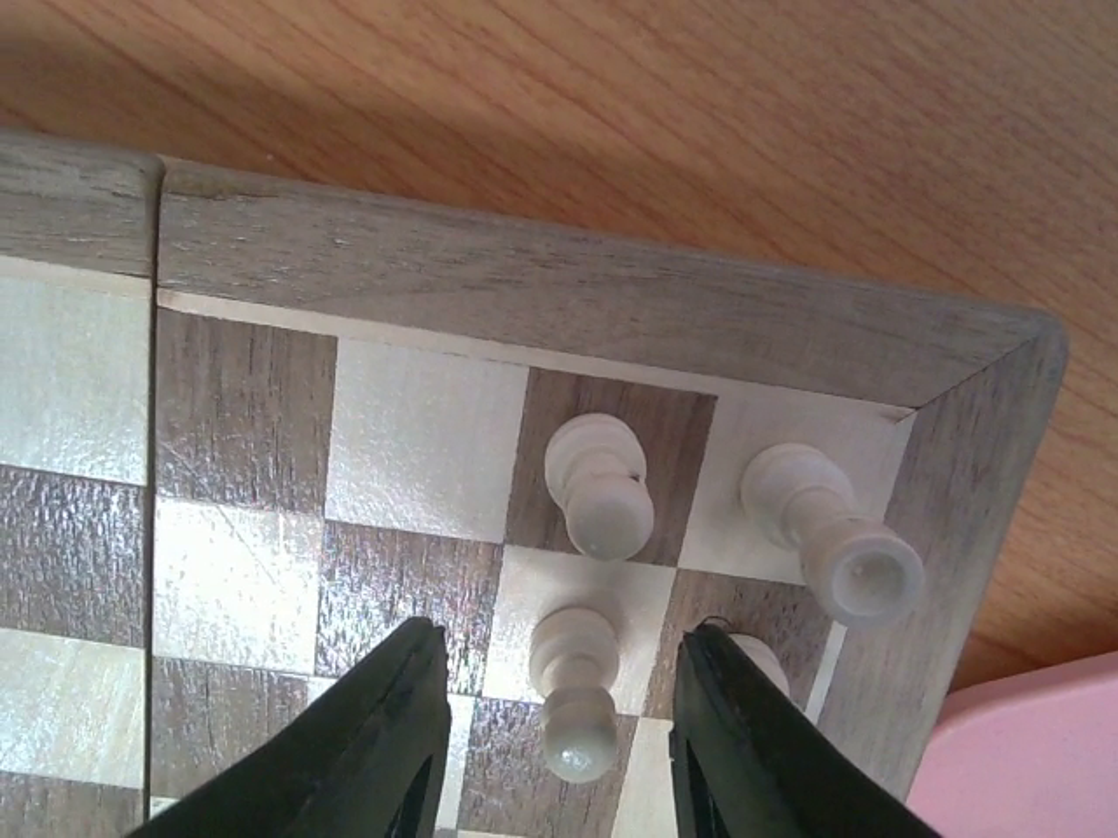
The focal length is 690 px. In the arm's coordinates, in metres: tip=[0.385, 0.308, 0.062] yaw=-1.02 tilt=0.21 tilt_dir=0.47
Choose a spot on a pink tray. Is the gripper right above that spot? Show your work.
Pink tray: at (1019, 763)
Going straight down, the gripper lands at: (566, 584)
Error right in the picture ≈ 0.104 m
Error up in the picture ≈ -0.059 m
Picture right, in the arm's axes = (cos(yaw), sin(yaw)) = (cos(-1.02), sin(-1.02)) = (0.523, -0.852)
Picture up, in the arm's axes = (-sin(yaw), cos(yaw)) = (0.852, 0.523)
Move = error right × picture right + error up × picture up = 0.104 × (0.523, -0.852) + (-0.059) × (0.852, 0.523) = (0.004, -0.119) m
Goal = tip + move = (0.385, 0.308) + (0.004, -0.119) = (0.389, 0.189) m
Distance to move = √(0.004² + (-0.119)²) = 0.119 m
Lined up (within 0.02 m)? 0.119 ≥ 0.02, so no
